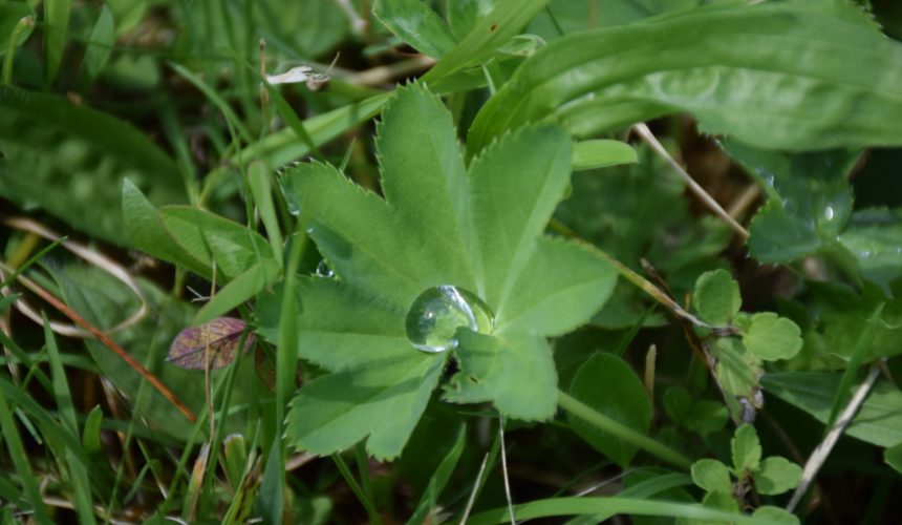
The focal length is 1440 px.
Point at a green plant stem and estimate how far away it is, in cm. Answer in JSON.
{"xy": [621, 431], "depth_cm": 17.8}
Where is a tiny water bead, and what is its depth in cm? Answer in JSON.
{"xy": [445, 317], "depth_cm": 17.2}
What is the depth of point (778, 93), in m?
0.181
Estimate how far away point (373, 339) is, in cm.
17.1
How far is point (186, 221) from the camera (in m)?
0.186
